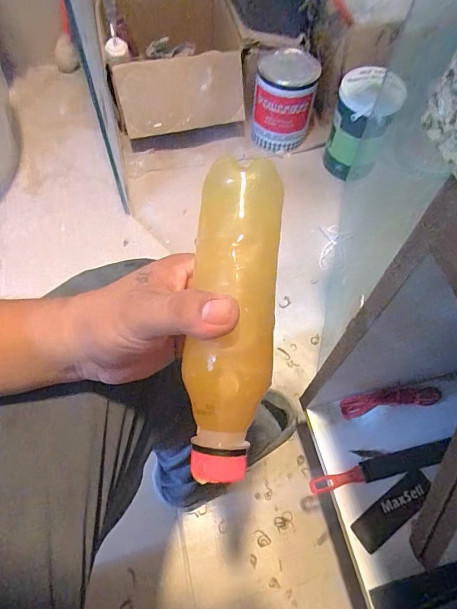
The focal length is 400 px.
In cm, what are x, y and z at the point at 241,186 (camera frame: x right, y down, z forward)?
(0.7, -6.5, 21.7)

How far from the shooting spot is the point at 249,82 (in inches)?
41.83

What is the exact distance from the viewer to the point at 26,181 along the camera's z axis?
106.3cm

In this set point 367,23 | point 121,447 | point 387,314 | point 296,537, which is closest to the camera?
point 121,447

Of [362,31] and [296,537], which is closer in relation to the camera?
[296,537]

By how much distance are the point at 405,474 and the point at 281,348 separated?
1.161 ft

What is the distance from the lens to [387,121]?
92.0 cm

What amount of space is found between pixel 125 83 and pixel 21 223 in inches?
17.76

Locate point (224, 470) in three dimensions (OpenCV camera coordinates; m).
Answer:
(-0.002, 0.086, 0.206)

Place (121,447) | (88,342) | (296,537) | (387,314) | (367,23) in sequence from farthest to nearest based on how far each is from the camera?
(367,23) > (296,537) > (387,314) > (121,447) > (88,342)

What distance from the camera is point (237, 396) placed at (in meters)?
0.203

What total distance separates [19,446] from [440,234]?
30.7 centimetres

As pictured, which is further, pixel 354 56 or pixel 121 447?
pixel 354 56

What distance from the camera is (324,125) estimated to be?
1.197 meters

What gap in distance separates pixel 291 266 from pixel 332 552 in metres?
0.598

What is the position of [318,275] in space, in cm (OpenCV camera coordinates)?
(21.9, -7.1, 96.3)

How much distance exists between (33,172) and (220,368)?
108.5 cm

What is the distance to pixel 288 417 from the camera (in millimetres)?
734

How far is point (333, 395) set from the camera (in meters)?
0.614

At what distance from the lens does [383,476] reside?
57.2 cm

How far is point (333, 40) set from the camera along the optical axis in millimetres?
1039

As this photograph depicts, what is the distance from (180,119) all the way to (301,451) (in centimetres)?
89.3
